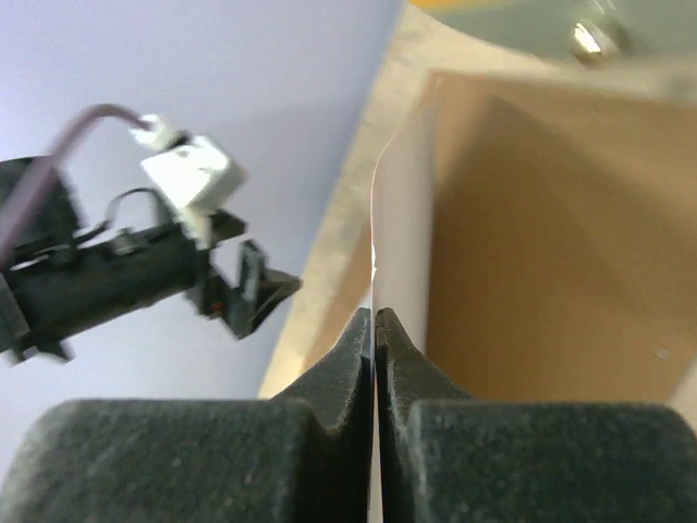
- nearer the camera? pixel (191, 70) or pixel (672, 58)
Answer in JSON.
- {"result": "pixel (672, 58)"}
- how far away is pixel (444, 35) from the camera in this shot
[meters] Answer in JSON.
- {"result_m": 0.421}
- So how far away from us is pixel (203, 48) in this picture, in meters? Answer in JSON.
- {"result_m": 0.475}
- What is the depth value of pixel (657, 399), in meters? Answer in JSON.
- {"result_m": 0.211}
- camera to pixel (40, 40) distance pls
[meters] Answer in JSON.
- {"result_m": 0.421}
